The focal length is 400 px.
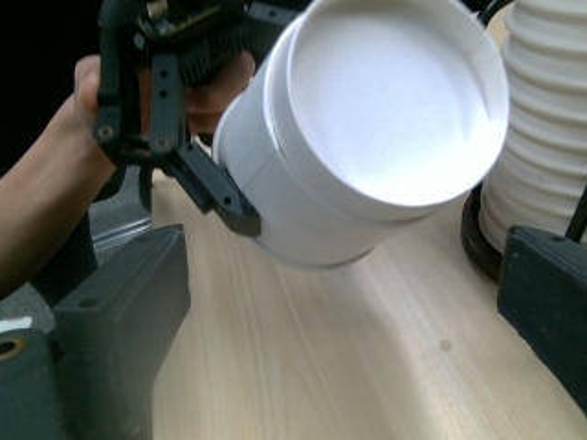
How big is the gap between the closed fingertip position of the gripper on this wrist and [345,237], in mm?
11

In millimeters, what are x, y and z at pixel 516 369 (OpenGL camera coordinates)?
(105, -71, -184)

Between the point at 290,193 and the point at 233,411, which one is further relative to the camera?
the point at 233,411

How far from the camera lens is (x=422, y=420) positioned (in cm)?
17.6

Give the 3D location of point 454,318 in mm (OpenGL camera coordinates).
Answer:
(86, -53, -210)

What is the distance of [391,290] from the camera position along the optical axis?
0.23 meters

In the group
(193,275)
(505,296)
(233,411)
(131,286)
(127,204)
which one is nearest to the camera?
(131,286)

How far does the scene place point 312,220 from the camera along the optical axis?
4.68 inches

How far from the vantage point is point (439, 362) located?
19.4cm

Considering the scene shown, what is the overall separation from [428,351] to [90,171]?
23.5 centimetres

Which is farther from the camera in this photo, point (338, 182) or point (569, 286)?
point (338, 182)

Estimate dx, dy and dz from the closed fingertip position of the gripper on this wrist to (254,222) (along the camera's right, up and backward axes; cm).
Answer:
(-2.7, 0.5, -3.1)

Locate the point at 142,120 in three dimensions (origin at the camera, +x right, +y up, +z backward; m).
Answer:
(-0.066, 0.044, -0.176)

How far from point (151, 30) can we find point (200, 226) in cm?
16.5

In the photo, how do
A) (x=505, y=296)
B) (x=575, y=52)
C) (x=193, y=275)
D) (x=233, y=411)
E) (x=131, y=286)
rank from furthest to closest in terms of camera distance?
(x=193, y=275) → (x=233, y=411) → (x=575, y=52) → (x=505, y=296) → (x=131, y=286)

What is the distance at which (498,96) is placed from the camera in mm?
103

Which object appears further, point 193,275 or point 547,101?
point 193,275

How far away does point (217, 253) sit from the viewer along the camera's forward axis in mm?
282

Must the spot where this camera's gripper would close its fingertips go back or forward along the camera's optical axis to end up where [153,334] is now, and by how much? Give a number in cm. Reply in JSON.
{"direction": "back", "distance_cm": 3.7}

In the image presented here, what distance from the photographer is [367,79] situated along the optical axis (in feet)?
0.33

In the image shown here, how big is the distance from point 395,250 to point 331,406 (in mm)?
104

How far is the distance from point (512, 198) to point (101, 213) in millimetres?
1564

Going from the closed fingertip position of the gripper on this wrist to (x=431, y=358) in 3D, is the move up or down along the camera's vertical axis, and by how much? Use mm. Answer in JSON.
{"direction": "down", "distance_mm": 63}

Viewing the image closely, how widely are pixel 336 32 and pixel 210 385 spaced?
0.18 meters

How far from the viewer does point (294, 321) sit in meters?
0.23

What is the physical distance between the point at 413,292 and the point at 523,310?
0.14 metres

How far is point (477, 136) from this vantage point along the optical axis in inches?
4.04
